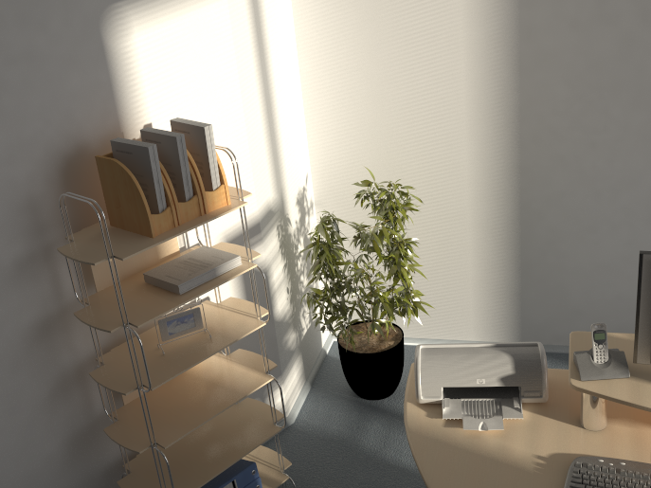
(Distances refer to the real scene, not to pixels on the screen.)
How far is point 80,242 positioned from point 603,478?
5.94 ft

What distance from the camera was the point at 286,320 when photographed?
13.3ft

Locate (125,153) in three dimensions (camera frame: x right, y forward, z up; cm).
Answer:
(-68, 283, 31)

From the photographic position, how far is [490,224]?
427 centimetres

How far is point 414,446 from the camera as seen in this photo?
2.68 meters

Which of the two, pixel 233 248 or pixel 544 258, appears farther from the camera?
pixel 544 258

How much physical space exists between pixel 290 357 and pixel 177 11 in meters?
1.78

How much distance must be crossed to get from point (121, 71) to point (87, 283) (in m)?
0.79

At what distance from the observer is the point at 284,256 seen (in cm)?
402

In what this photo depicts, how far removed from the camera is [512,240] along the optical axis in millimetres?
4273

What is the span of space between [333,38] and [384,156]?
0.64 metres

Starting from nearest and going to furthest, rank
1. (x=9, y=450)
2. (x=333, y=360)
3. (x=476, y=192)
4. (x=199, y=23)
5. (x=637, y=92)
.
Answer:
(x=9, y=450) → (x=199, y=23) → (x=637, y=92) → (x=476, y=192) → (x=333, y=360)

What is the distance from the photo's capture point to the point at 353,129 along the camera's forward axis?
424 cm

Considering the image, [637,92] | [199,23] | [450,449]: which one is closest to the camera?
[450,449]

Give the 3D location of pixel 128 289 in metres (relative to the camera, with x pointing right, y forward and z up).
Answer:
(-0.72, 3.03, -0.17)

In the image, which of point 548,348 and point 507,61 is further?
point 548,348

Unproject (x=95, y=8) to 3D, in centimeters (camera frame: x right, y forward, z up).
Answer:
(-79, 288, 81)

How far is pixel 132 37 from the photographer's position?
301 centimetres

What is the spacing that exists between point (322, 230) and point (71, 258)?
50.9 inches

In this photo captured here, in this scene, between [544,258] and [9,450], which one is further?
[544,258]

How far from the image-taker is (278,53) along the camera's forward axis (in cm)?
389

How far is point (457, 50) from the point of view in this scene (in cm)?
396

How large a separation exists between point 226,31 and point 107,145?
27.6 inches
